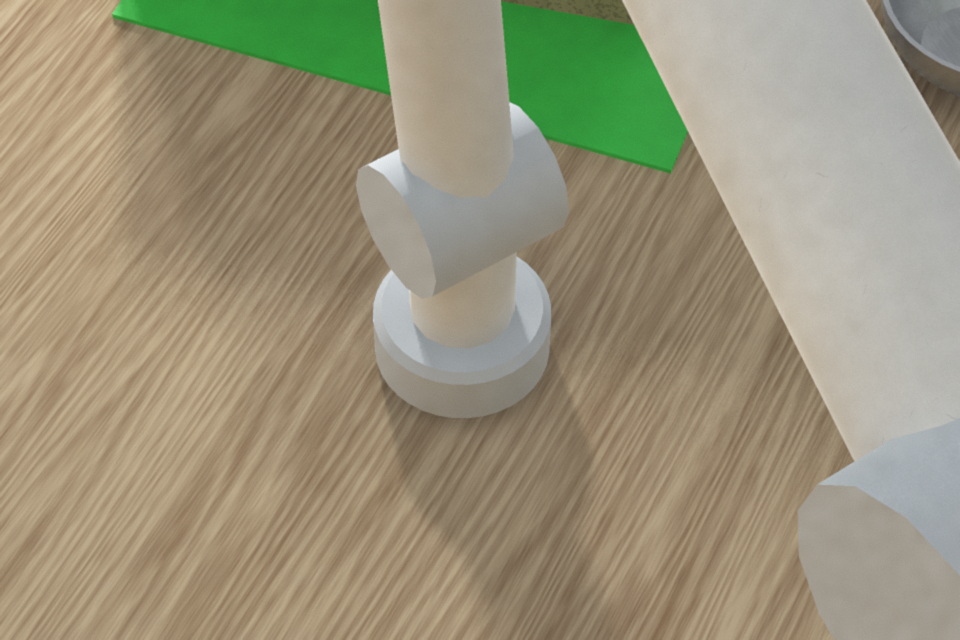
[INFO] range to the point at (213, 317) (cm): 95.7
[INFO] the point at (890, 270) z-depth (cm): 39.8
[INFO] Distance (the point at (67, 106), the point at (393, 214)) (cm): 27.5
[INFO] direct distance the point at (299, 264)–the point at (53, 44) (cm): 20.1
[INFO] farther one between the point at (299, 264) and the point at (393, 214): point at (299, 264)
